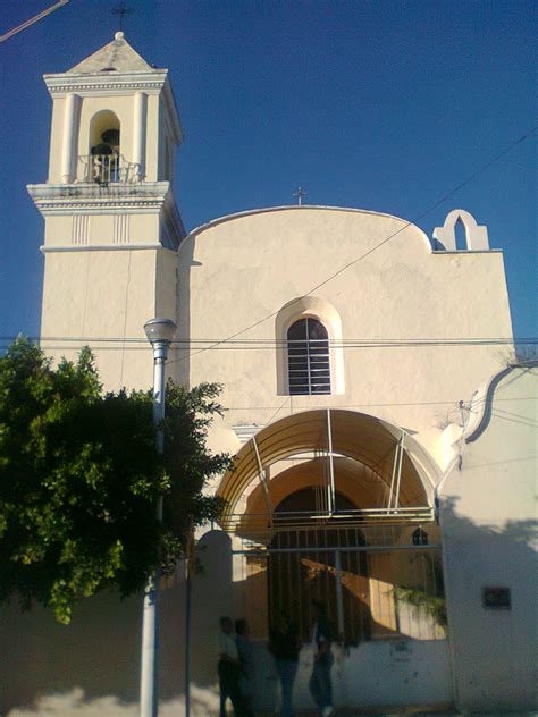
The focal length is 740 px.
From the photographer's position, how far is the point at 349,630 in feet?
33.9

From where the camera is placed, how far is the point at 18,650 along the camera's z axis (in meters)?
9.77

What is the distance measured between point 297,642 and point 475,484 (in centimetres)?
353

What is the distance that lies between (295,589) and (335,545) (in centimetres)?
493

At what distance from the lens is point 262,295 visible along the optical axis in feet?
51.1

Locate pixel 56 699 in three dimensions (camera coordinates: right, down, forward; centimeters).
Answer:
(-278, 446, 969)

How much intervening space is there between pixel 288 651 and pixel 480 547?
3199mm

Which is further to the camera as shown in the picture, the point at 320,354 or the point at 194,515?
the point at 320,354

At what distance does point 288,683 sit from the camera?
959 cm

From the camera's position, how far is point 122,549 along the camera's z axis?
302 inches

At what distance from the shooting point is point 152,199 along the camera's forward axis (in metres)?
16.0

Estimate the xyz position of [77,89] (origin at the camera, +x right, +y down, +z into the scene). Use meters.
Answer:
(-4.47, -6.30, 17.31)

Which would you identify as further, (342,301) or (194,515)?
(342,301)

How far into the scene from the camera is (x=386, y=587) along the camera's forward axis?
11039mm

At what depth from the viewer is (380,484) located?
50.8 feet

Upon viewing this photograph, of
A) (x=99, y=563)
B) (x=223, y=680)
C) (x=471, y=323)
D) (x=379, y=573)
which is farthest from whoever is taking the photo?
(x=471, y=323)

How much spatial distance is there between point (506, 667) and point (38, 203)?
1265 cm

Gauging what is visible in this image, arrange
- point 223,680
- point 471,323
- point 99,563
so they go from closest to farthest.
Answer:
point 99,563 → point 223,680 → point 471,323

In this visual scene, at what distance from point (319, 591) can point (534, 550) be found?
318cm

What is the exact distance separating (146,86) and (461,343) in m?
9.37

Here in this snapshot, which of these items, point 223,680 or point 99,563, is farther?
point 223,680

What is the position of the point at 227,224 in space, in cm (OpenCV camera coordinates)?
(-90, -293, 1616)

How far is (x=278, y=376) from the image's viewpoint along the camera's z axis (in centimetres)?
1516
